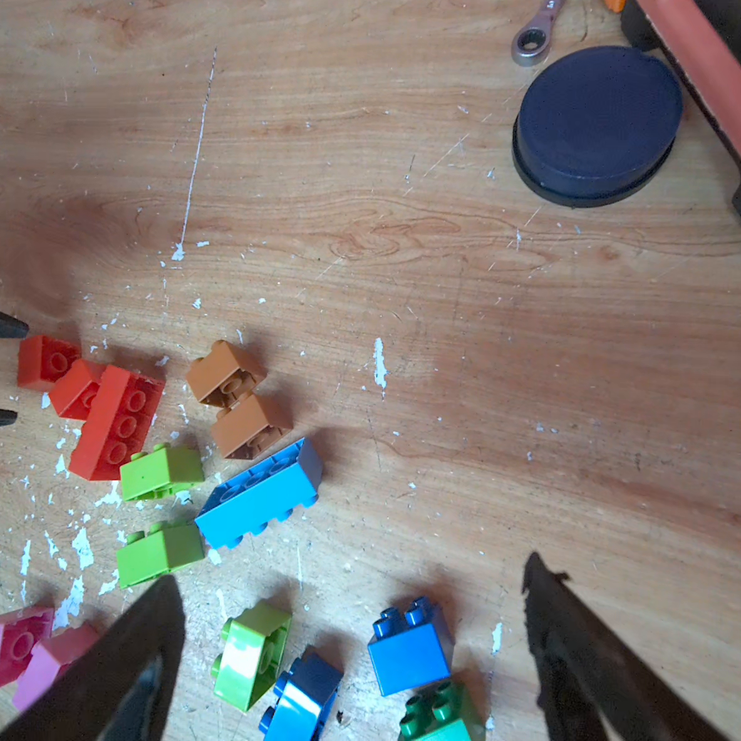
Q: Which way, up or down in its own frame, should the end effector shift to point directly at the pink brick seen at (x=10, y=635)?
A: Down
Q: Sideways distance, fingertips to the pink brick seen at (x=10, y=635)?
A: Left: 203 millimeters
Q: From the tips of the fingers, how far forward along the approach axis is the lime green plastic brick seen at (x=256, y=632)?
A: Approx. 64 millimeters
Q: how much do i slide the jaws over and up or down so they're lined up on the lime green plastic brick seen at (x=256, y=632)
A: Left: 49 millimeters, then down: 115 millimeters
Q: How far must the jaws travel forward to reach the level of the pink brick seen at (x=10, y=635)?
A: Approx. 88 millimeters
